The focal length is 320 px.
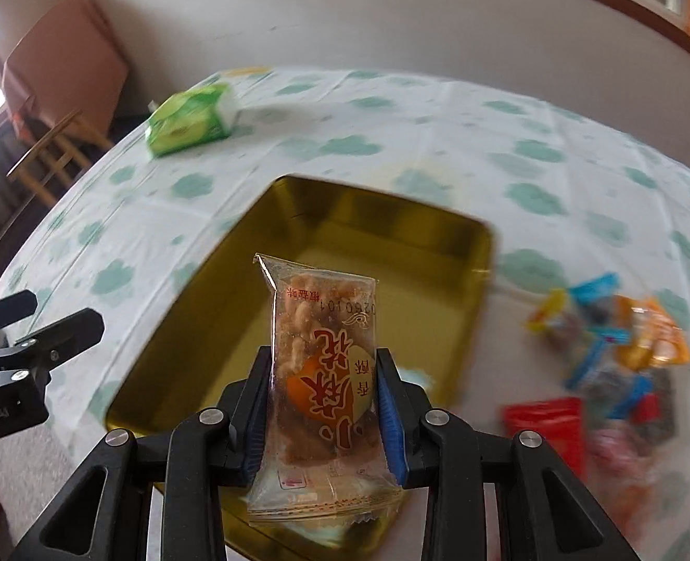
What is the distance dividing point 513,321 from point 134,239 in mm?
382

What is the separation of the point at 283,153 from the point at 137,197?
21.0 cm

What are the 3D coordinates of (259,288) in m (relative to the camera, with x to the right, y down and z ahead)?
(-0.067, 0.007, 0.247)

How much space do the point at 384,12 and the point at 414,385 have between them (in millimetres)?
1237

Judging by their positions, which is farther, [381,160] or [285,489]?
[381,160]

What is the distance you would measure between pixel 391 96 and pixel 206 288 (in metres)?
0.387

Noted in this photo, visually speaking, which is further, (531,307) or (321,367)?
(531,307)

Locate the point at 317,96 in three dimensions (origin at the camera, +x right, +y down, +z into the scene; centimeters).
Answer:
(-4.0, -28.9, 44.3)

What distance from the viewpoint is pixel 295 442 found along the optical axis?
0.094 m

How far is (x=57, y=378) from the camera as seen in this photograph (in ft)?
0.698

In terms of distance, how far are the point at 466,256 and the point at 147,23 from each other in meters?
2.126

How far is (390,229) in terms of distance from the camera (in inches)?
9.86

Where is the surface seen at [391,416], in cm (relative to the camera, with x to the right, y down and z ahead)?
(1.4, 3.9, 8.5)

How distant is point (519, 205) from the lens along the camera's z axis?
271 millimetres

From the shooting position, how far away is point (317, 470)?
9.1cm

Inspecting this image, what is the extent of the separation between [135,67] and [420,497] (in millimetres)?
2480

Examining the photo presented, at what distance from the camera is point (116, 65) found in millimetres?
1352

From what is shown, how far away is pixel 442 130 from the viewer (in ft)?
1.151

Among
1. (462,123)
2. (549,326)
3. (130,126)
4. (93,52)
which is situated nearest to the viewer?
(549,326)

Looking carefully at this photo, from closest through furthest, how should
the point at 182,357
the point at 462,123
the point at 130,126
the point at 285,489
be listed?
the point at 285,489 → the point at 182,357 → the point at 462,123 → the point at 130,126

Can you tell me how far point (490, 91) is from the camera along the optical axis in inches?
16.35

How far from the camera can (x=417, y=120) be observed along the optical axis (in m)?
0.368

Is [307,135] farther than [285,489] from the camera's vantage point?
Yes
